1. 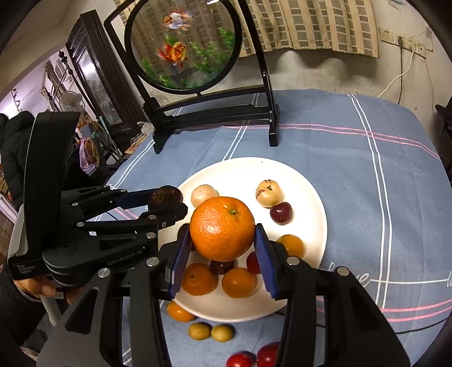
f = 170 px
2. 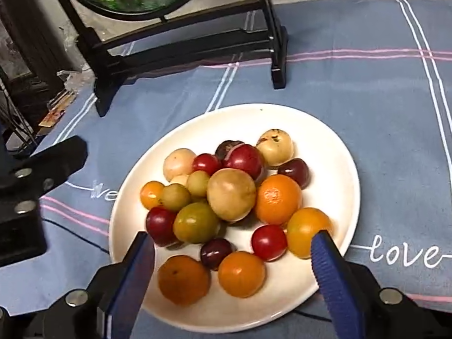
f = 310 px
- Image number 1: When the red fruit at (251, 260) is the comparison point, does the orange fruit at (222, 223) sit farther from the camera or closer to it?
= closer
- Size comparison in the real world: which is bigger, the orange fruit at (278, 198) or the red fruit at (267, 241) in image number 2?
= orange fruit
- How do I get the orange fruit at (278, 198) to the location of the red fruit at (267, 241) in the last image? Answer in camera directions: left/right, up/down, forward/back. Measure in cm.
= left 1.0, down 3.5 and back 0.9
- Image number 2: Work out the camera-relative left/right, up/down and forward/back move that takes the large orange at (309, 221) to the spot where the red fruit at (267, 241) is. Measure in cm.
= left 3.2, down 1.9 and forward 1.1
